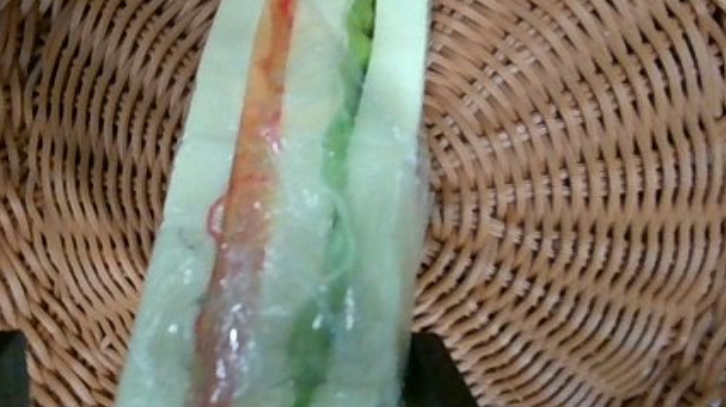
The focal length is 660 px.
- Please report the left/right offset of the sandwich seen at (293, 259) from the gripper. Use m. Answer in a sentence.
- The lateral shift required before the jaws line up with the sandwich seen at (293, 259) is 0.017 m to the right.
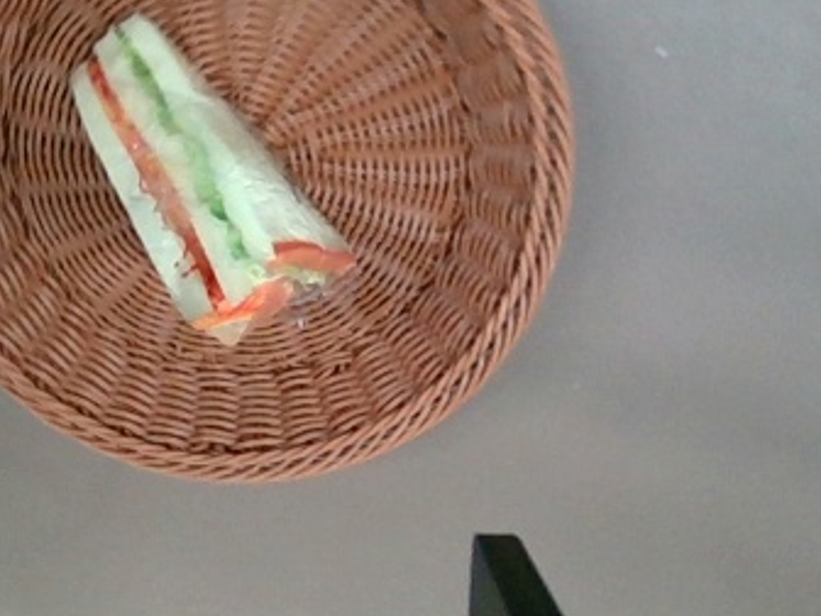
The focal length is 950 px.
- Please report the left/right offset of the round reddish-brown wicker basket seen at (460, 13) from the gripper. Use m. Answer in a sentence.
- The lateral shift required before the jaws line up with the round reddish-brown wicker basket seen at (460, 13) is 0.093 m to the right.
